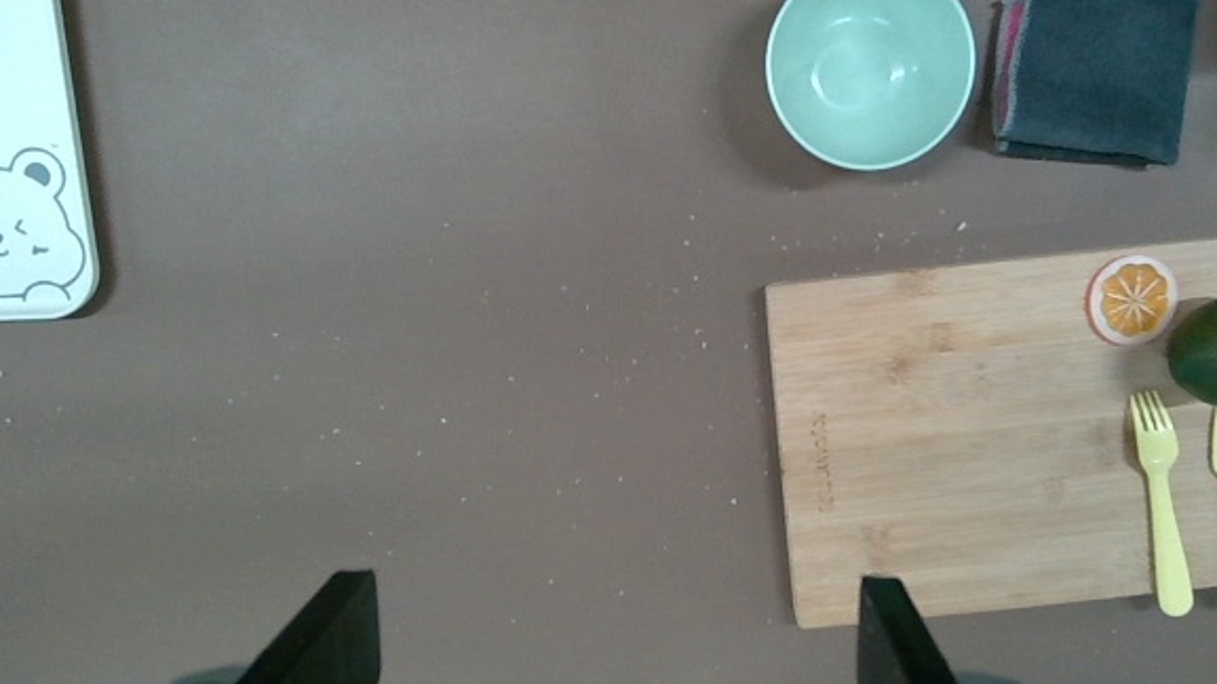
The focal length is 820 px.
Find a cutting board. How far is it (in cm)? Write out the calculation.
Position in the image: (958, 442)
Endpoints: (1019, 259), (1052, 602)
Span in the image = sqrt((1052 - 1019)^2 + (602 - 259)^2) = 345 px
True span: about 23.5 cm
Distance from the camera = focal length * true span / span in the image = 820 * 23.5 / 345 = 55.9 cm
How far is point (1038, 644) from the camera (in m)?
0.566
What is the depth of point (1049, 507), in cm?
54.1
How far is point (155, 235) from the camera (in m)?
0.539
